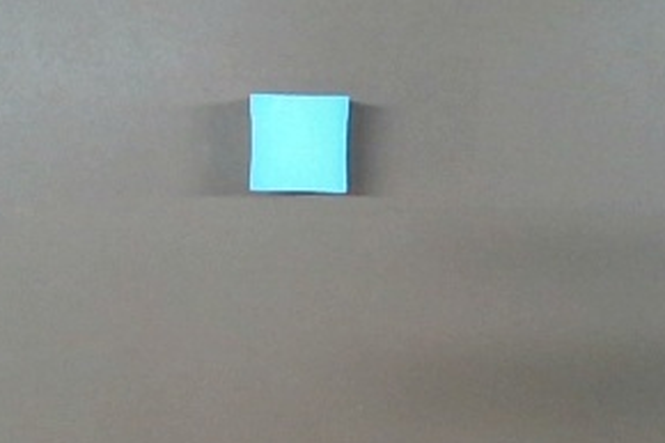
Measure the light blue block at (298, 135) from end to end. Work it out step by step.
Actual size ≈ 5.9 cm
Endpoints: (297, 190), (300, 94)
Size in the image = √((300 − 297)² + (190 − 94)²) = 96 px
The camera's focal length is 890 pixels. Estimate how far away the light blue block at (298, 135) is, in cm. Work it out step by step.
Distance = focal length × actual size / size in the image = 890 × 5.9 / 96 = 54.7 cm
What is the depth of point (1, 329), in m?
0.630
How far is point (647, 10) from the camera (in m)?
0.588
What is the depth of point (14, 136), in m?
0.612
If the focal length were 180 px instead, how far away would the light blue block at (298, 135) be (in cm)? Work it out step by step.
Distance = focal length × actual size / size in the image = 180 × 5.9 / 96 = 11.1 cm
